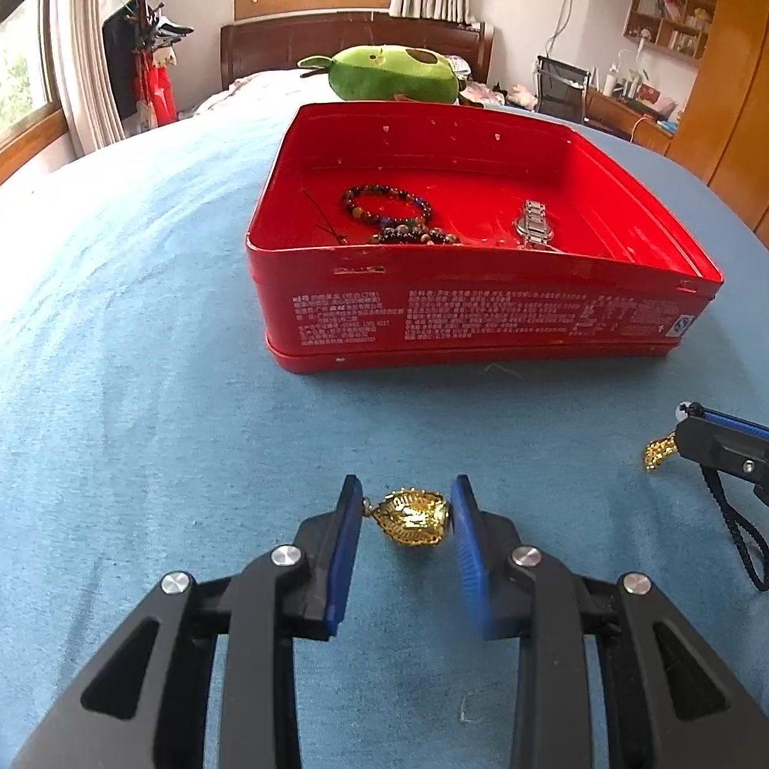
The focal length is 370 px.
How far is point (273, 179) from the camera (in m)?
0.155
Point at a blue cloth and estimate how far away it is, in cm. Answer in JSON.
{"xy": [102, 394], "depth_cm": 15.0}
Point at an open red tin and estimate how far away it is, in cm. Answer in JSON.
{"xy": [465, 261], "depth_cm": 12.9}
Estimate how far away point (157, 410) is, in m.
0.150
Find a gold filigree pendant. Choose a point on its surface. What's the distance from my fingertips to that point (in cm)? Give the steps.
Where the fingertips would meet: at (406, 495), depth ≈ 13.1 cm
Gold filigree pendant: at (412, 518), depth ≈ 11.7 cm
Ahead = object depth - fingertip depth = 11.7 - 13.1 = -1.4 cm
Right of the fingertips ≈ 0.2 cm
Down from the fingertips ≈ 0.4 cm
Total distance = sqrt(ahead^2 + right^2 + down^2) = sqrt((-1.4)^2 + 0.2^2 + 0.4^2) = 1.5 cm
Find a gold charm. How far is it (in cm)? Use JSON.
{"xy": [659, 452], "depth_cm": 15.0}
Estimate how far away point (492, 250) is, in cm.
12.6
